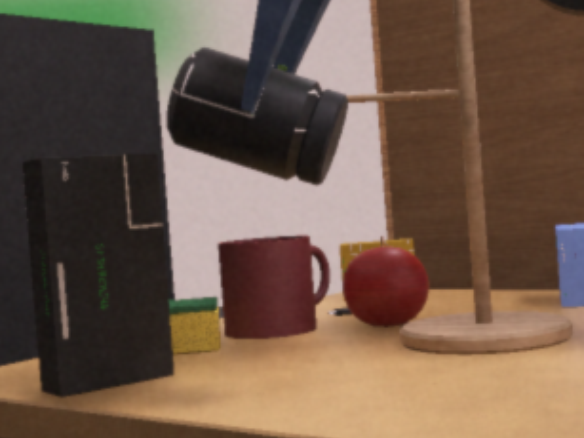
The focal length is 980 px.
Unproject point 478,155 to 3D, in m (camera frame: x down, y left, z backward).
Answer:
(-0.050, -0.147, -0.775)

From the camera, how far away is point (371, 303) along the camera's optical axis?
866mm

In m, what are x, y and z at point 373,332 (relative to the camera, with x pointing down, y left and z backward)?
(0.101, -0.072, -0.871)

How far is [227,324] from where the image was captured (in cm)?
90.6

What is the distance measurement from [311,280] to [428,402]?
1.120 feet

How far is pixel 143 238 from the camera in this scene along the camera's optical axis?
71.8 centimetres

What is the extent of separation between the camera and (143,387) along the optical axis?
27.29 inches

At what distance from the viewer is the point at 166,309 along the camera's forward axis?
72.8cm

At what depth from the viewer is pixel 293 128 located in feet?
1.782

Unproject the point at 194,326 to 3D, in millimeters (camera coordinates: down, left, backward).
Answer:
(91, 82, -827)

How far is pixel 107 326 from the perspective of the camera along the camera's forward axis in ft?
2.295

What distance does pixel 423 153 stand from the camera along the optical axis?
130.8 centimetres

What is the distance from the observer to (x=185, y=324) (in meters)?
0.826
